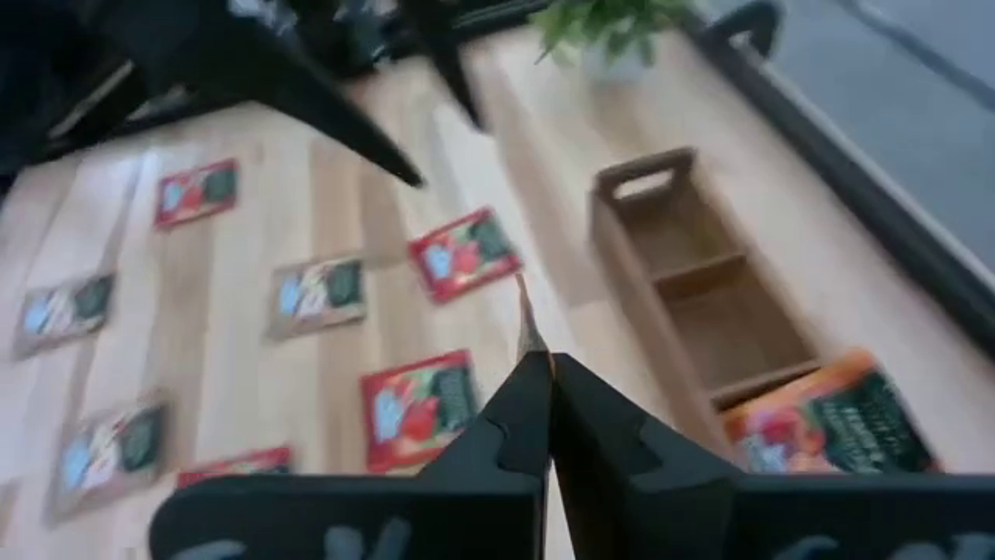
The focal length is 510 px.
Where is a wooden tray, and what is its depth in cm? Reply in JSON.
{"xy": [726, 347], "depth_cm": 31.3}
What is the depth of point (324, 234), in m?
0.43
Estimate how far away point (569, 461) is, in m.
0.09
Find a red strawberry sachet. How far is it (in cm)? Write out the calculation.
Position in the image: (464, 255)
Edges: (422, 275), (504, 236)
Span in pixels = sqrt((504 - 422)^2 + (275 - 236)^2) = 91 px
Actual span ≈ 7.0 cm
Distance from the camera = focal length * actual span / span in pixels = 510 * 7.0 / 91 = 39.2 cm
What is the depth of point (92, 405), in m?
0.36
